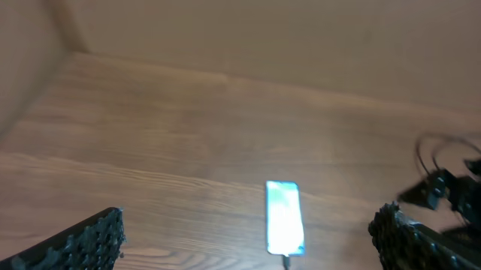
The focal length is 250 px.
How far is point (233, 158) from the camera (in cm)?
61.6
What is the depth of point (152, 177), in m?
0.563
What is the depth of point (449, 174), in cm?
38.5
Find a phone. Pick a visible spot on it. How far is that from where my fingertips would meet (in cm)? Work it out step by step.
Where the fingertips would meet: at (238, 221), depth ≈ 9.5 cm
Phone: at (284, 217), depth ≈ 54.0 cm
Ahead = object depth - fingertip depth = 54.0 - 9.5 = 44.5 cm
Right of the fingertips ≈ 9.7 cm
Down from the fingertips ≈ 14.9 cm
Straight-line distance = √(ahead² + right² + down²) = √(44.5² + 9.7² + 14.9²) = 47.9 cm
